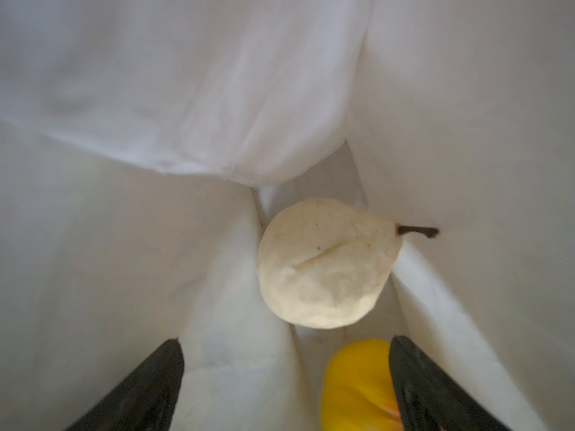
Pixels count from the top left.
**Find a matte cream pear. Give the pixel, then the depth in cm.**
327,265, 12.0 cm

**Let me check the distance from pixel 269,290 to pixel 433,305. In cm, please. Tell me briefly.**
Roughly 9.1 cm.

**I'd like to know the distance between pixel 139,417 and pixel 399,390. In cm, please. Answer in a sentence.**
My estimate is 8.4 cm.

